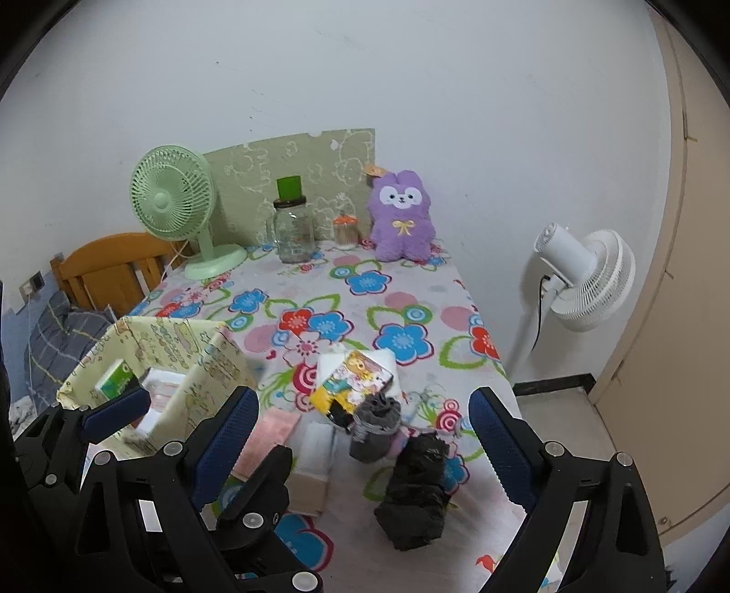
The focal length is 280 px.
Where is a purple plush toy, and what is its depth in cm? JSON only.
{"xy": [399, 202], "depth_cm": 55.4}
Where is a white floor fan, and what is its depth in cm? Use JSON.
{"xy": [591, 281], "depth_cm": 49.0}
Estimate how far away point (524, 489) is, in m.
0.061
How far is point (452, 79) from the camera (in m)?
0.461
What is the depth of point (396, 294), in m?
0.469
